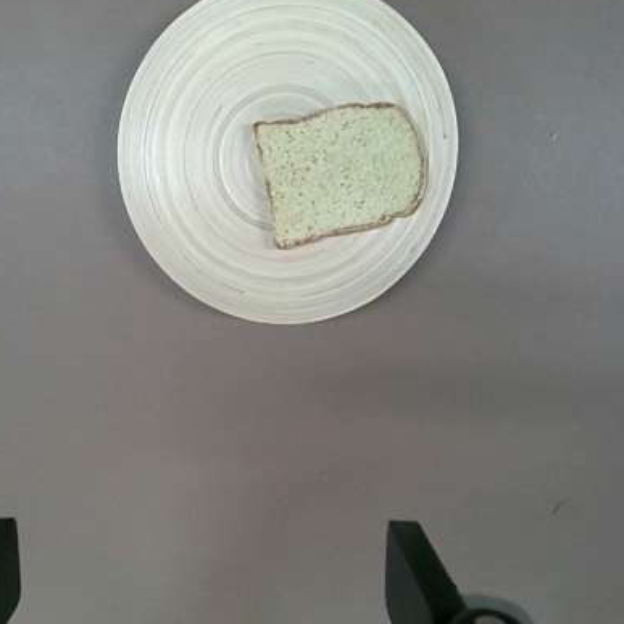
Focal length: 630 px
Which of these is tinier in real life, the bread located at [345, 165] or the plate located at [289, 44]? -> bread
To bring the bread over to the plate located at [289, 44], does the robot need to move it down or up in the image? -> up
